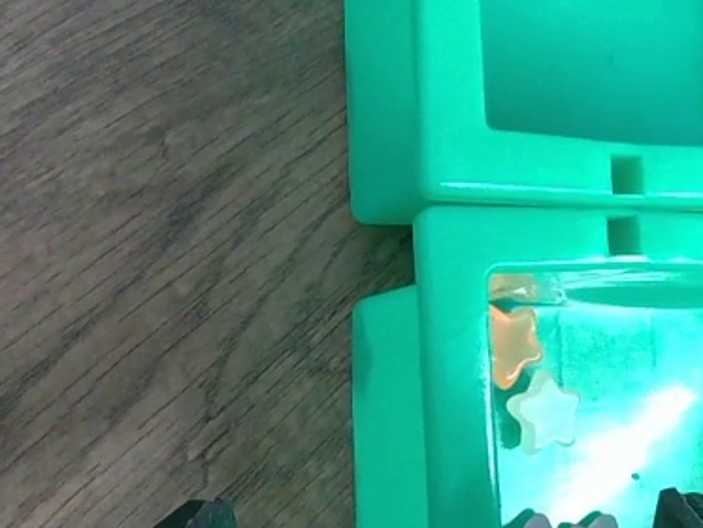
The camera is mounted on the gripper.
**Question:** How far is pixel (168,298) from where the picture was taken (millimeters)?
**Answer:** about 175mm

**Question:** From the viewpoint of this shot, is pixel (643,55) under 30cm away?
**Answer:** yes

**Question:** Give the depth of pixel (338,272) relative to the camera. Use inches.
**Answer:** about 7.3in

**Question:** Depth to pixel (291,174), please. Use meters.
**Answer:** about 0.186m

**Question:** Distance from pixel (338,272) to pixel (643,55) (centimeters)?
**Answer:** about 11.5cm

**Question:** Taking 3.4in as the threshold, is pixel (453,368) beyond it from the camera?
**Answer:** yes

